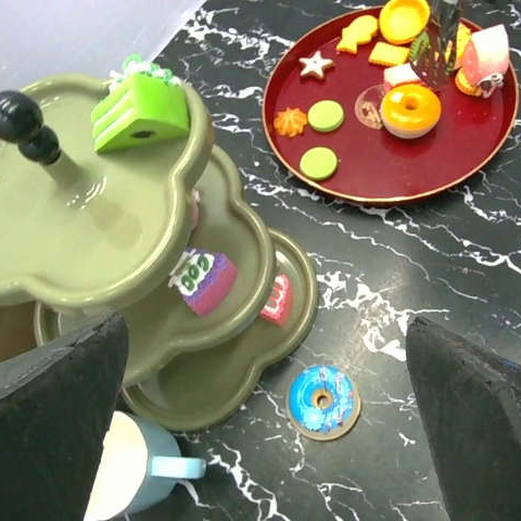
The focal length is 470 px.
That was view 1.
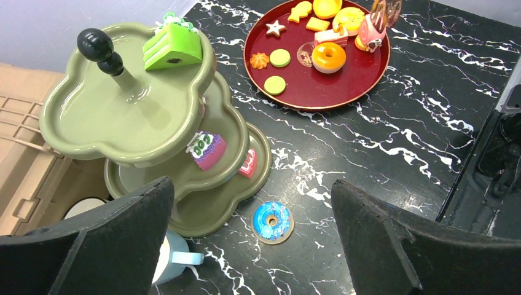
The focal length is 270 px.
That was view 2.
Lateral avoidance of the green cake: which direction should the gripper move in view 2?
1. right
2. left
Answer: 1.
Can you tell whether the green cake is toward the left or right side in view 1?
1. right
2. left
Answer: 2.
